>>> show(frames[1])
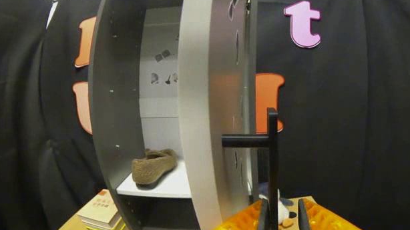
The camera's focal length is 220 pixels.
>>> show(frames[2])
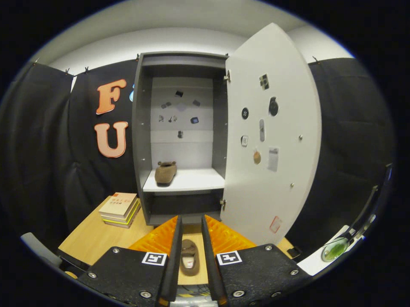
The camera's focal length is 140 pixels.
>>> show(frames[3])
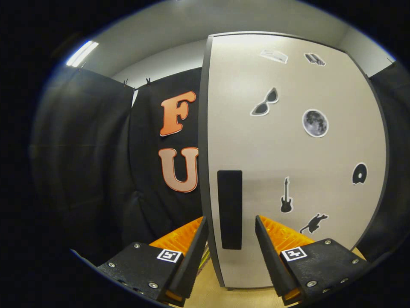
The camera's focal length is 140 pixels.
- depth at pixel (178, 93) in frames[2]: 65.7 centimeters
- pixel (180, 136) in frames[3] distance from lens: 78.3 centimeters
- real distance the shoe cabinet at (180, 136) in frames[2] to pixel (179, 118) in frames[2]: 10.8 centimeters
